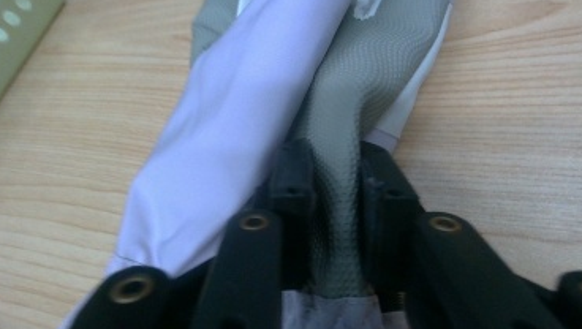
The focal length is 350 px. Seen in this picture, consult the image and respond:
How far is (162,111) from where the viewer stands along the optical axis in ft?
0.585

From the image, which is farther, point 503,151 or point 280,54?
point 503,151

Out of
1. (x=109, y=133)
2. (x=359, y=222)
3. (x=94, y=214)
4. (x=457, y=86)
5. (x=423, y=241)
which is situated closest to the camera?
(x=423, y=241)

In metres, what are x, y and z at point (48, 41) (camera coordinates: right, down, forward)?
(-0.176, -0.089, 0.247)

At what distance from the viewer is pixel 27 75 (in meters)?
0.235

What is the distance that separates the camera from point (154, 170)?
10.2 cm

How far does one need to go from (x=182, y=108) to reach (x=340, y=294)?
0.078 meters

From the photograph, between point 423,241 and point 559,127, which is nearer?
point 423,241

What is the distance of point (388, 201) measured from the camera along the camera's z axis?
0.237 ft

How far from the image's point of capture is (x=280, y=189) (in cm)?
7.7

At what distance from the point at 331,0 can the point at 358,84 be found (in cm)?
2.5

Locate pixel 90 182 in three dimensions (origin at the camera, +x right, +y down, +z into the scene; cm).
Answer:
(-9.9, 0.9, 17.2)

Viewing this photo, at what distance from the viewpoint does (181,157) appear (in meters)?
0.097

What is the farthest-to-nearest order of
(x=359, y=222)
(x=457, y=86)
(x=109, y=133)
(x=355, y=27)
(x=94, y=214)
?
(x=109, y=133) > (x=94, y=214) > (x=457, y=86) > (x=355, y=27) > (x=359, y=222)

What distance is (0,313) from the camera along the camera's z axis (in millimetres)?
153

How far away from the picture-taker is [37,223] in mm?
170

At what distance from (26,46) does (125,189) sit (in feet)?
0.544

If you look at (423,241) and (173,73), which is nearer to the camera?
(423,241)

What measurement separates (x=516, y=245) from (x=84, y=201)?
18.0cm

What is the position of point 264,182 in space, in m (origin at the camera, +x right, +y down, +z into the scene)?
(-0.007, 0.005, 0.091)

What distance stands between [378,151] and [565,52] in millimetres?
93

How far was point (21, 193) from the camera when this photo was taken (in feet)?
0.603
